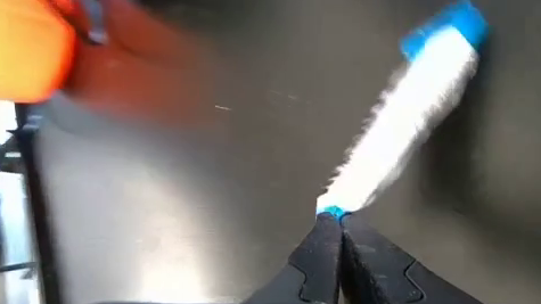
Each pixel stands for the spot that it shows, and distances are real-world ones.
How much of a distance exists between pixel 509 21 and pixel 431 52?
0.028 m

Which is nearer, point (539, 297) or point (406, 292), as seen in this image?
point (406, 292)

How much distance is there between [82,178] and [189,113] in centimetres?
21.3

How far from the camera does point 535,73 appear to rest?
12.3cm

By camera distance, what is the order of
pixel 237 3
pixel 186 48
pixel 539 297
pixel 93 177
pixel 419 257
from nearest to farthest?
pixel 539 297 < pixel 419 257 < pixel 237 3 < pixel 186 48 < pixel 93 177

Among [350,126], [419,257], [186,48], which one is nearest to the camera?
[419,257]

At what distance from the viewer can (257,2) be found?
223 millimetres

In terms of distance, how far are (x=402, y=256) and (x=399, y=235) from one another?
0.088m

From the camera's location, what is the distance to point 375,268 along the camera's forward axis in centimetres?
6.9

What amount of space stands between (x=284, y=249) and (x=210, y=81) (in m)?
0.124

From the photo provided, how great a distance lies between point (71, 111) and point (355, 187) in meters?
0.409

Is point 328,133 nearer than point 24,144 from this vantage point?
Yes

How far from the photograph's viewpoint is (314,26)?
19.2cm

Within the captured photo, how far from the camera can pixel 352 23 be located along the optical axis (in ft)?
0.577

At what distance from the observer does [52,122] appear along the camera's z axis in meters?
0.486

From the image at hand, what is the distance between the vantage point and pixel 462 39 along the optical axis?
0.134 metres

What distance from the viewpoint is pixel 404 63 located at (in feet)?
0.514

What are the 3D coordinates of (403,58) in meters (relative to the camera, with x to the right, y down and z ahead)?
(0.057, -0.040, 0.157)

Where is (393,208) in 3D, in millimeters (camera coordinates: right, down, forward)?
(54, 25, 157)

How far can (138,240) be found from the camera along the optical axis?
322 mm

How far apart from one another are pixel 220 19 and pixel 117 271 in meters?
0.249

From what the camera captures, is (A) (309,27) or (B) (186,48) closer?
(A) (309,27)

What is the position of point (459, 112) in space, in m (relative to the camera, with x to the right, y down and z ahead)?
(0.074, -0.015, 0.140)
